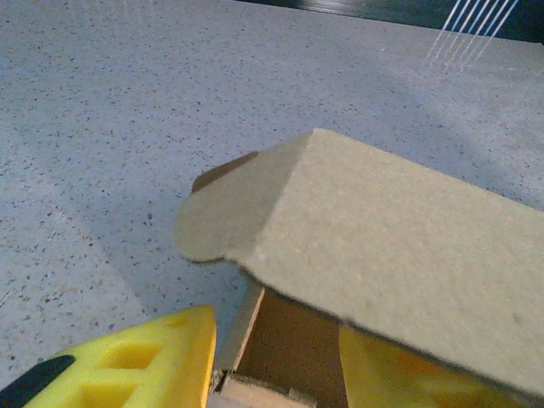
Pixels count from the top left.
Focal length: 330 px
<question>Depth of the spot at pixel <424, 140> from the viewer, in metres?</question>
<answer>Approximately 0.358 m.</answer>
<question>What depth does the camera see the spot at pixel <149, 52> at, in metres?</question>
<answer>It's 0.365 m away.</answer>
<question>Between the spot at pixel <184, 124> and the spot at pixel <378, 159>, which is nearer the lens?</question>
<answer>That would be the spot at pixel <378, 159>.</answer>
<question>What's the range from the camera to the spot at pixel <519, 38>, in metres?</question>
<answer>Approximately 0.635 m.</answer>
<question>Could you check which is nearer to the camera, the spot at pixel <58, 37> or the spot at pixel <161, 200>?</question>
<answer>The closer one is the spot at pixel <161, 200>.</answer>
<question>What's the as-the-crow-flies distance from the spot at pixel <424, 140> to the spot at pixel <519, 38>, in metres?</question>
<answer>That's roughly 0.489 m.</answer>
